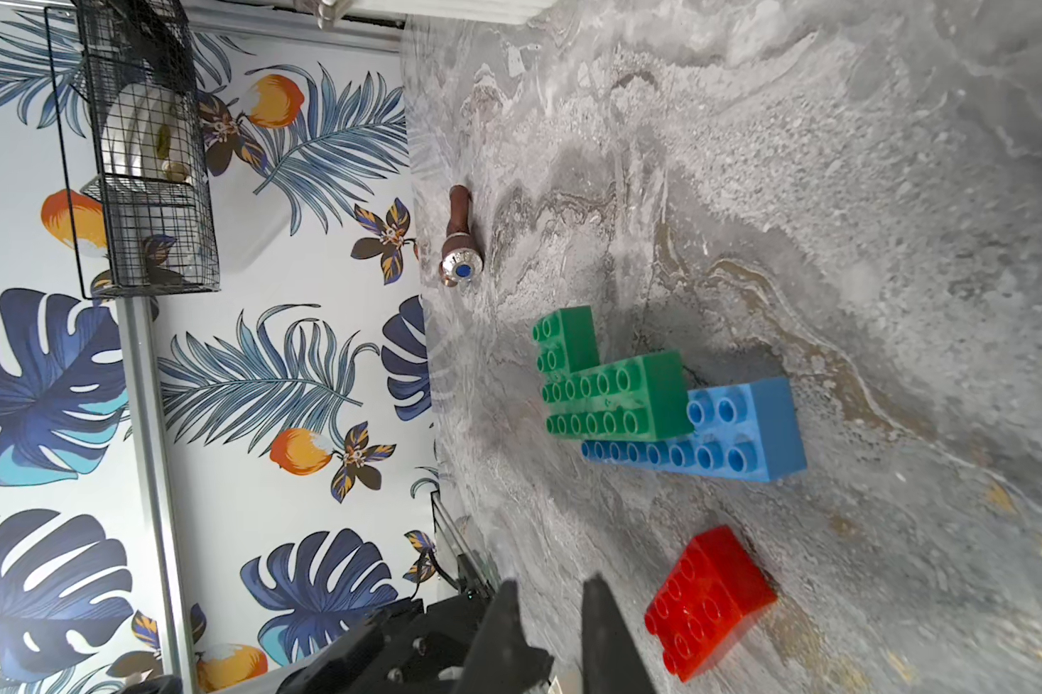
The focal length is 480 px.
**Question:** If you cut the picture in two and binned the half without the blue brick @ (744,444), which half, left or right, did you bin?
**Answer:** left

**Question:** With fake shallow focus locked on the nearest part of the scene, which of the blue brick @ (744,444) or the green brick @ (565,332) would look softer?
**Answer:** the green brick

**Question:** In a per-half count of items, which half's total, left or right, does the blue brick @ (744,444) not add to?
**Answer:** left

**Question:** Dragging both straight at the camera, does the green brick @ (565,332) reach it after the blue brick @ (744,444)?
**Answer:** yes

